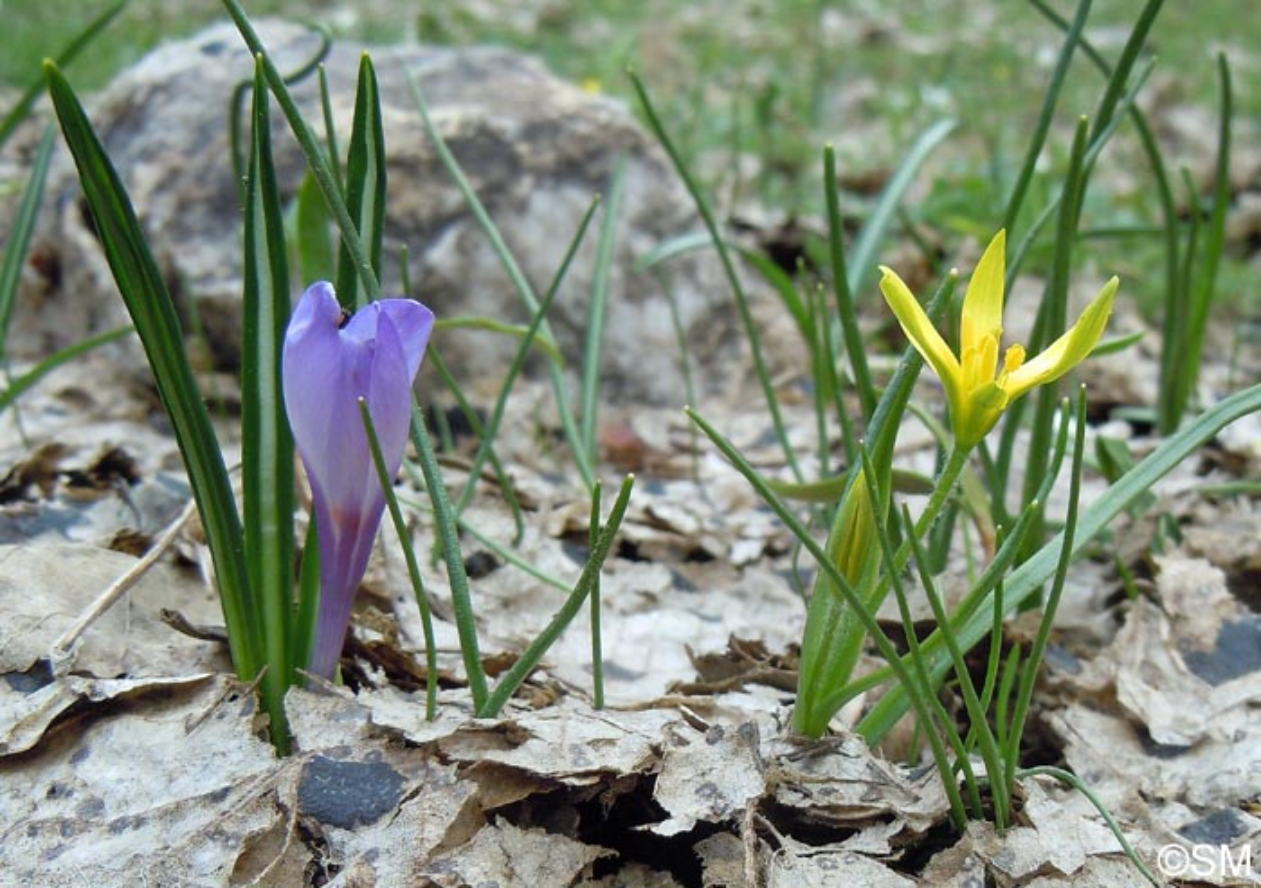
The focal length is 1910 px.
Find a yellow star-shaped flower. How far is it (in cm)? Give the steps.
Position in the image: (984, 343)
Opposite edges: (912, 343), (1094, 346)
Size in the image = sqrt((1094 - 912)^2 + (346 - 343)^2) = 182 px
True size: about 2.8 cm
Depth = focal length * true size / size in the image = 1910 * 2.8 / 182 = 29.4 cm
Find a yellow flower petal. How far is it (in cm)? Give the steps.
Position in the image: (986, 298)
Opposite edges: (988, 377), (1000, 229)
Size in the image = sqrt((1000 - 988)^2 + (377 - 229)^2) = 148 px
True size: about 2.3 cm
Depth = focal length * true size / size in the image = 1910 * 2.3 / 148 = 29.7 cm
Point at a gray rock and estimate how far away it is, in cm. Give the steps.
Position in the image: (426, 211)
Opposite edges: (63, 168), (712, 260)
Size in the image = sqrt((712 - 63)^2 + (260 - 168)^2) = 655 px
True size: about 20.4 cm
Depth = focal length * true size / size in the image = 1910 * 20.4 / 655 = 59.5 cm
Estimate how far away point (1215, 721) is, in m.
0.380
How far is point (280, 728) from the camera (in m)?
0.327
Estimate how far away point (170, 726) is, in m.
0.326
